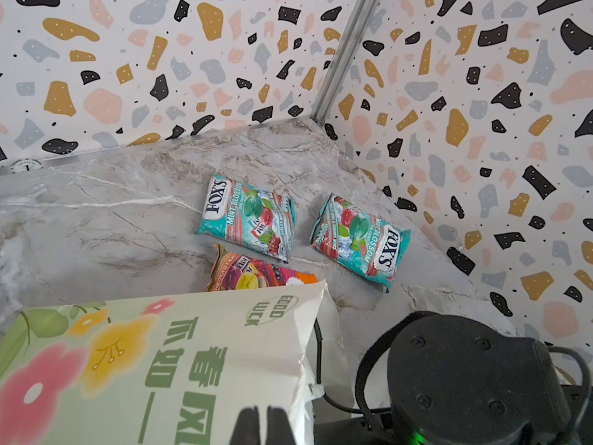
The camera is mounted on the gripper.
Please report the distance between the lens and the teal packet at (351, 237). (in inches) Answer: 22.7 in
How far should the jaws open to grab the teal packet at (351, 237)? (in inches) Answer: 3.8 in
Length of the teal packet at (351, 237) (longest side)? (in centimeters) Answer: 14.3 cm
